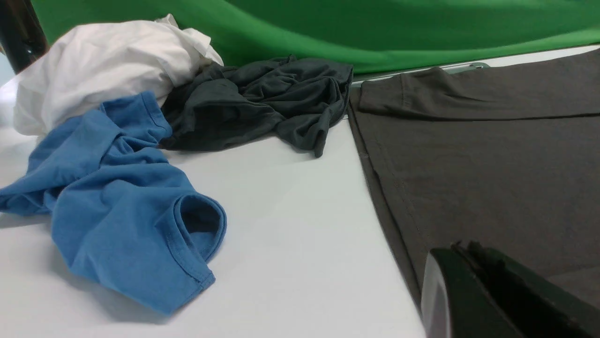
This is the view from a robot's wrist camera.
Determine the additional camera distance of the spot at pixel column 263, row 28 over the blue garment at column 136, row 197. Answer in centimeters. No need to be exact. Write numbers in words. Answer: Twenty-three centimetres.
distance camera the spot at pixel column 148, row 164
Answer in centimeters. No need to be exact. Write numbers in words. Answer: Forty-one centimetres.
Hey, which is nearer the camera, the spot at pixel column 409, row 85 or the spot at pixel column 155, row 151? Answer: The spot at pixel column 155, row 151.
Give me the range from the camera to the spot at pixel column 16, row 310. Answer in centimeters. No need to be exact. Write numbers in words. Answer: Thirty-three centimetres.
